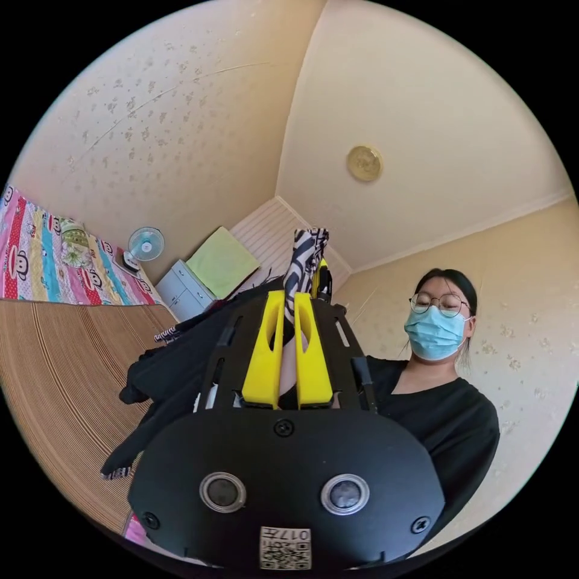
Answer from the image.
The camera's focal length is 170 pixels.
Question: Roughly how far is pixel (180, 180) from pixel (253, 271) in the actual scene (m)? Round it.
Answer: About 1.9 m

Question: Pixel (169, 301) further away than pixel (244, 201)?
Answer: No

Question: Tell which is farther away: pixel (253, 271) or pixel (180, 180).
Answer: Pixel (253, 271)

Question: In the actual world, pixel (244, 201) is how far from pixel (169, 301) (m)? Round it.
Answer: About 2.2 m

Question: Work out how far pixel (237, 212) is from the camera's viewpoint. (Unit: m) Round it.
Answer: About 2.9 m

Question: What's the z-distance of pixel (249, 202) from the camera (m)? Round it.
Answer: About 2.9 m

